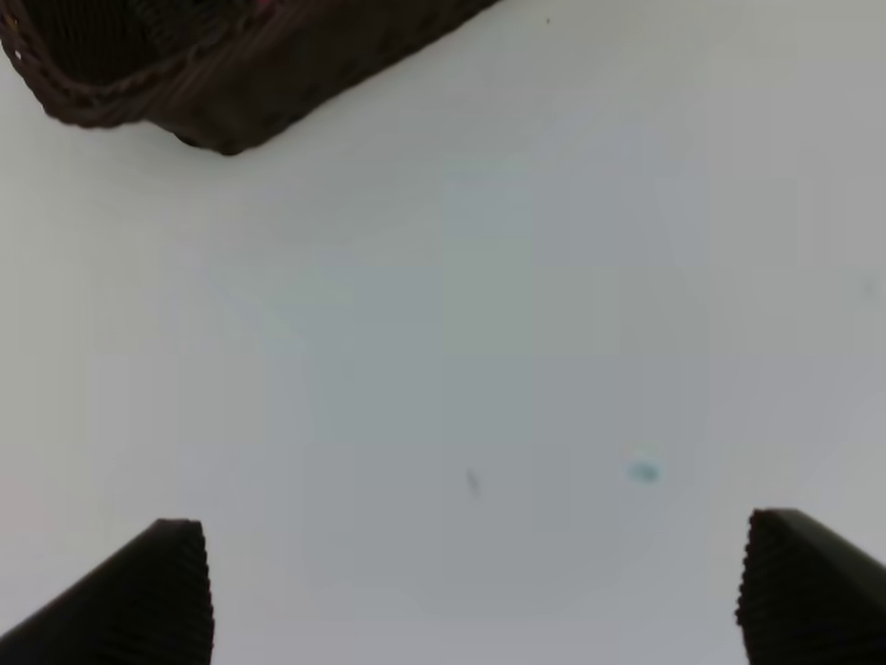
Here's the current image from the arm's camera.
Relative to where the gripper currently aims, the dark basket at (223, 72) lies 83 mm left and 44 mm up.
